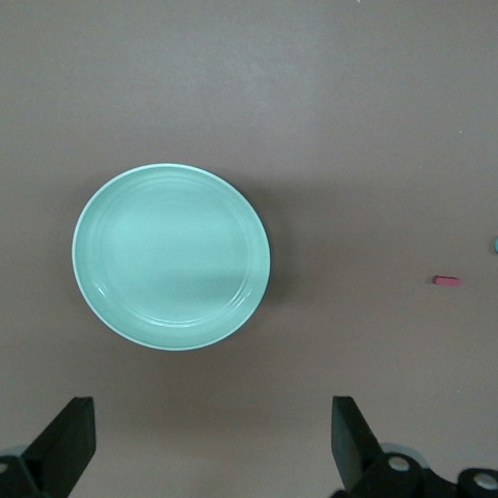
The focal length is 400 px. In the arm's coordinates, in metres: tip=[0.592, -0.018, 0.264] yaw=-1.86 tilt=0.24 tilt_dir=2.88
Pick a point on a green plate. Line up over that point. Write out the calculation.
Green plate: at (170, 246)
Where the gripper would land: (226, 229)
Error right in the picture ≈ -0.060 m
Error up in the picture ≈ -0.017 m
Picture right, in the arm's axes = (cos(yaw), sin(yaw)) = (cos(-1.86), sin(-1.86)) = (-0.285, -0.958)
Picture up, in the arm's axes = (-sin(yaw), cos(yaw)) = (0.958, -0.285)
Move = error right * picture right + error up * picture up = -0.060 * (-0.285, -0.958) + (-0.017) * (0.958, -0.285) = (0.001, 0.062) m
Target = tip + move = (0.592, -0.018) + (0.001, 0.062) = (0.593, 0.044) m
Distance to move = sqrt(0.001^2 + 0.062^2) = 0.062 m
Lined up already (within 0.02 m)? 0.062 >= 0.02, so no
